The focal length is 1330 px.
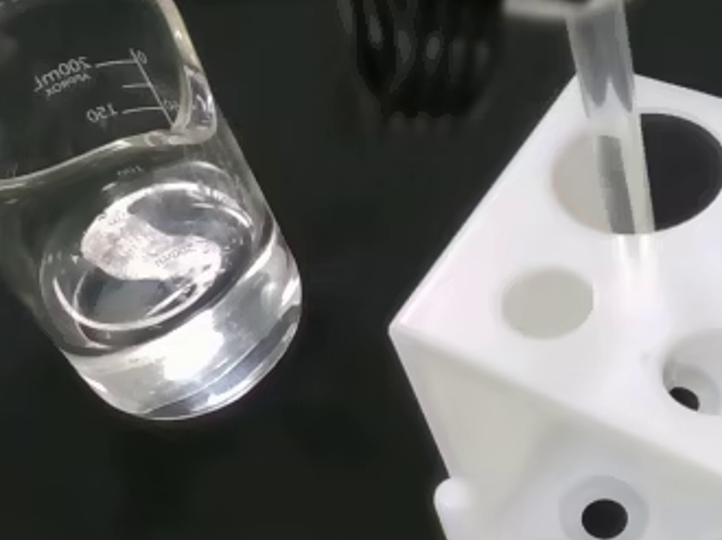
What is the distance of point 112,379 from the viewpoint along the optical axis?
334 mm

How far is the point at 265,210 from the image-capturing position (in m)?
0.333

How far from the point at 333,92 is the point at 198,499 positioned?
0.452 feet

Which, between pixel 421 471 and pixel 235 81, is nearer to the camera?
pixel 421 471

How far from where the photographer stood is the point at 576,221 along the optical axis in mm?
238

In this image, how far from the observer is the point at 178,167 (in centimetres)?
28.6

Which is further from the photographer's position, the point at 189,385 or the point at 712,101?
the point at 189,385

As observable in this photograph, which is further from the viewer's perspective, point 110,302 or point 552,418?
point 110,302

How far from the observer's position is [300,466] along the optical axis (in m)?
0.328

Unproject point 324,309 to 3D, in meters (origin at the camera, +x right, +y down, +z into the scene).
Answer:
(-0.010, 0.011, 0.355)

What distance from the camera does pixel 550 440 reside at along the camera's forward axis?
0.294 meters

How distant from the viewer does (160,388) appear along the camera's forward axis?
13.14 inches

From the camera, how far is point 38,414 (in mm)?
358

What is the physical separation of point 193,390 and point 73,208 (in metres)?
0.071

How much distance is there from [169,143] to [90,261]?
49 millimetres

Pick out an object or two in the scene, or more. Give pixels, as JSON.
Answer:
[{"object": "rod", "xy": [609, 125]}]

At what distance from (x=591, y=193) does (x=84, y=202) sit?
0.349 feet

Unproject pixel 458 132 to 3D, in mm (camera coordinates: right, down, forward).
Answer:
(28, -40, 382)
